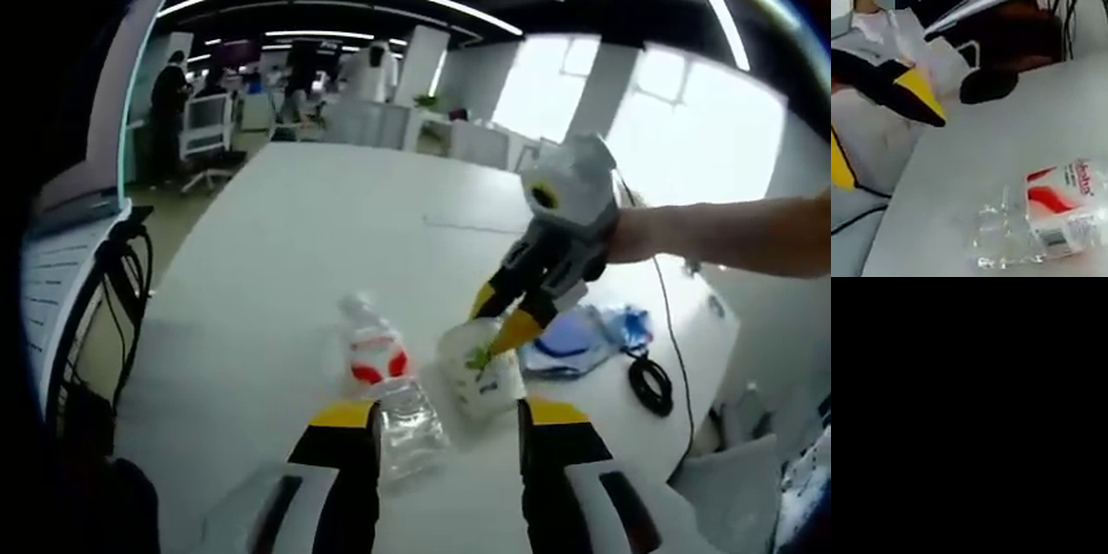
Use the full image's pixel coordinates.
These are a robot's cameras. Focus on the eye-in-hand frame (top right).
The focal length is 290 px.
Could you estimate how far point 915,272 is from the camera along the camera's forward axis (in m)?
0.250

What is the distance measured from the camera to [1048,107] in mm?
339

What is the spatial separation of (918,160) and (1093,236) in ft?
0.943

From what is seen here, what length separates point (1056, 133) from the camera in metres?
0.295

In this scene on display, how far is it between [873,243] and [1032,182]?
231 millimetres

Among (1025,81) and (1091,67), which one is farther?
(1025,81)

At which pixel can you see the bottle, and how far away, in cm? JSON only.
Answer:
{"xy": [1084, 209], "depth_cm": 14.9}

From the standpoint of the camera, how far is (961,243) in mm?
246

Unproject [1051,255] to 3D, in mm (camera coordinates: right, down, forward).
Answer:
(51, 76, 170)

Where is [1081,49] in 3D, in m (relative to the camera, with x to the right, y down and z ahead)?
(0.609, -0.538, 1.537)

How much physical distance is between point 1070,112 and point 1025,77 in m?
0.142

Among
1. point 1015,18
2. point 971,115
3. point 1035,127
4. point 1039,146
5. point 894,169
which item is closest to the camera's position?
point 1039,146

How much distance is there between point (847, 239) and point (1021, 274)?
224 mm

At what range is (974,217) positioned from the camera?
0.261m

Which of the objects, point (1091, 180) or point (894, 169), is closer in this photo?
point (1091, 180)

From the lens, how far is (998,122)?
36.8 cm

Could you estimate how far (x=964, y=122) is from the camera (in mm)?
414

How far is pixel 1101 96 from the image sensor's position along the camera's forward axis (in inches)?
12.12
